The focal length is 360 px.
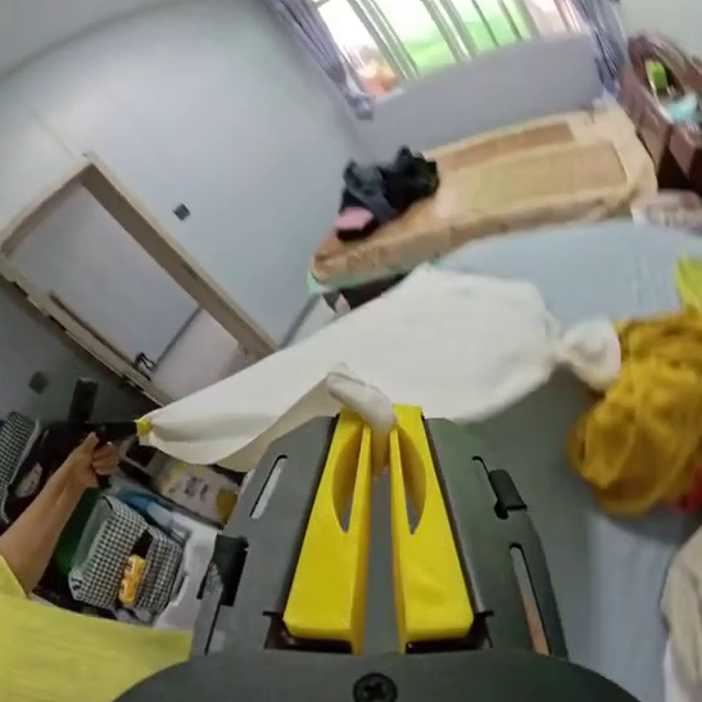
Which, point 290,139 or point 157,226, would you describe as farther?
point 290,139

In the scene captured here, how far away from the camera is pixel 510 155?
223.3cm

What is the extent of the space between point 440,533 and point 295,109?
13.393 feet

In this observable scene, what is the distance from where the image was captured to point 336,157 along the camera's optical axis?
360.7 cm

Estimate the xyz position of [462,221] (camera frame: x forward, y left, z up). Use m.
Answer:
(1.887, -0.597, 0.735)

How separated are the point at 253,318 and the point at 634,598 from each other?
3.001 metres

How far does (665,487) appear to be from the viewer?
31.6 cm

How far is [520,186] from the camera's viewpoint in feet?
6.079

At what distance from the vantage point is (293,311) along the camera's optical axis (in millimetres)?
3238

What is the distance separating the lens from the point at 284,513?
0.247 feet

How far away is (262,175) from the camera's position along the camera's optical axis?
3046 mm

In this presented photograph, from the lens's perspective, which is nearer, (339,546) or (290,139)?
(339,546)

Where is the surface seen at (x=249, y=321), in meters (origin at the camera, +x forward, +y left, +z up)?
(2.937, 0.838, 0.258)

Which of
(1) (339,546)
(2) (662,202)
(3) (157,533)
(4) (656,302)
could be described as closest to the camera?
(1) (339,546)

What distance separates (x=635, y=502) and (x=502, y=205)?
5.939ft

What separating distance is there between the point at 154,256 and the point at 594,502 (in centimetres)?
300.4

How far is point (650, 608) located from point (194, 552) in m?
1.671

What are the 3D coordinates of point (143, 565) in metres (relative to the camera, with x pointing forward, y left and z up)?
(1.244, 0.950, -0.884)

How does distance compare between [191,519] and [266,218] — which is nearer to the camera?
[191,519]

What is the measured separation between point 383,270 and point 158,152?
199.4cm

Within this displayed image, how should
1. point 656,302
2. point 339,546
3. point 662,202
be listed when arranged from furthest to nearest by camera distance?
point 662,202 > point 656,302 > point 339,546

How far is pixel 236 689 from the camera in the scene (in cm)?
3.6

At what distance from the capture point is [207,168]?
8.850 ft
